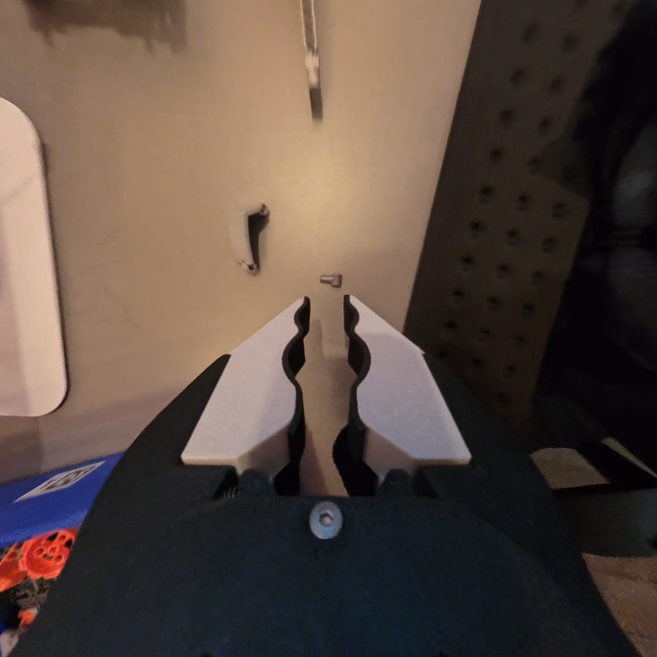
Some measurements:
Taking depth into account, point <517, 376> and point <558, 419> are 16.6 centimeters apart.
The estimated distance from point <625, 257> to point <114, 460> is 36.6 centimeters.
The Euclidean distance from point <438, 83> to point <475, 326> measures 16.4 centimeters.
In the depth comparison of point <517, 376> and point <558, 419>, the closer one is point <517, 376>.
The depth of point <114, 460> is 20.6 centimeters.
